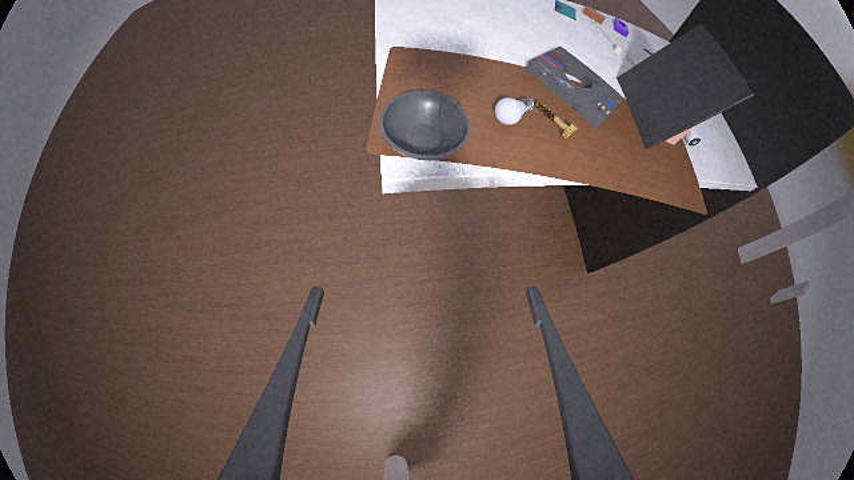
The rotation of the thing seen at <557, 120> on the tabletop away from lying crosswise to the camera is 49 deg.
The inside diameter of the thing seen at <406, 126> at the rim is 3.4 in.
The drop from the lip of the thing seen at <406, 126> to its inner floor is 1.0 in.
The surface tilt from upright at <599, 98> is 90 deg.
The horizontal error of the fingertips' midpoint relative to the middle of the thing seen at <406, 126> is 7.2 in.
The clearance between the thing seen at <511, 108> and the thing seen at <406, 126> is 1.8 in.
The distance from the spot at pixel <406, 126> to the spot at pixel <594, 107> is 10.5 in.
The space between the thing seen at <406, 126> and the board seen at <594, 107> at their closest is 6.7 in.
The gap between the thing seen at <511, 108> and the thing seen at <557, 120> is 0.5 in.
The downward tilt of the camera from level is 71 deg.
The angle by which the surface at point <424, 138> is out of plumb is 90 deg.
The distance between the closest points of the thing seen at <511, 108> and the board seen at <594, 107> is 3.1 in.
